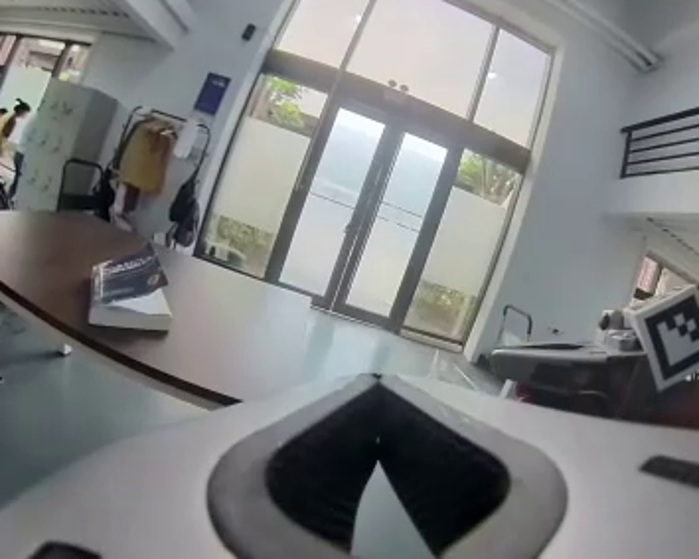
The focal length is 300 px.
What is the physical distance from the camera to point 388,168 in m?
3.29

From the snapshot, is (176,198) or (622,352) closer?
(622,352)

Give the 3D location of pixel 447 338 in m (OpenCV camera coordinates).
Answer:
(1.237, 0.782, 3.735)

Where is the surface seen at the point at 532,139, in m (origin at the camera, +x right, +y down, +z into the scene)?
(2.388, -1.768, 3.194)

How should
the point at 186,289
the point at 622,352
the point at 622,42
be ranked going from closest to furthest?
1. the point at 622,352
2. the point at 186,289
3. the point at 622,42

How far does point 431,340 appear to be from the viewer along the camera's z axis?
3.69 meters

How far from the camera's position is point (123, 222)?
2.70m

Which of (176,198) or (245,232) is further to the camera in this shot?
(245,232)

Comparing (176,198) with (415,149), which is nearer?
(176,198)

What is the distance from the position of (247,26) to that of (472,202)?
3.42m

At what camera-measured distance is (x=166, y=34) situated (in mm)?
2379

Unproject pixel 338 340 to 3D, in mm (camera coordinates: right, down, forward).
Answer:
(-110, 614, 3008)

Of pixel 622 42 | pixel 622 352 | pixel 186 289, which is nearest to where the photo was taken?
pixel 622 352

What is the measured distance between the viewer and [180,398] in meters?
0.53

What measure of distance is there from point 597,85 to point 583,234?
210.7cm

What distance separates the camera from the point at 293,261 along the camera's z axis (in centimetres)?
350.7

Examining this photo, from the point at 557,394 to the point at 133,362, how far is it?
2.176ft

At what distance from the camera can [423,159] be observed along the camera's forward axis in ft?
10.74

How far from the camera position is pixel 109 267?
0.70m

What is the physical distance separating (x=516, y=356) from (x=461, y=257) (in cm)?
351.1

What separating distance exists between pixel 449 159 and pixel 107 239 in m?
3.39

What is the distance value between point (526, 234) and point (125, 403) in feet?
12.67

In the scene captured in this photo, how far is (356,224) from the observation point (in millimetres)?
3417
